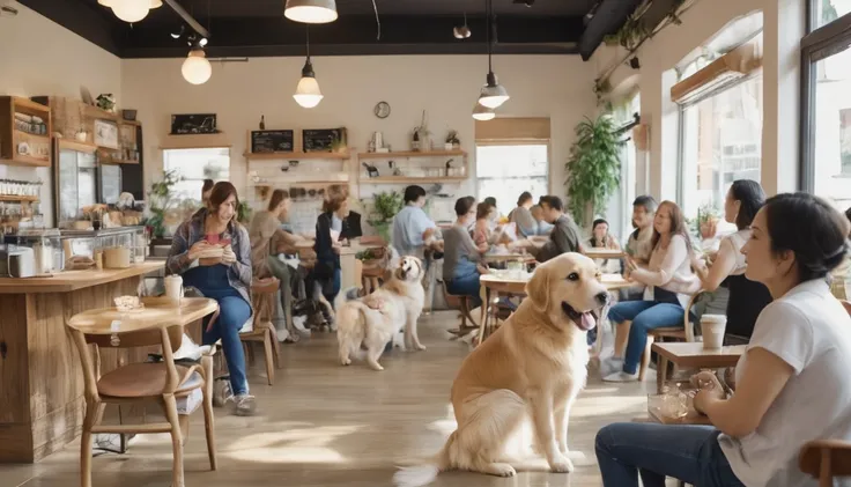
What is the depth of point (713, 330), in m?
2.941
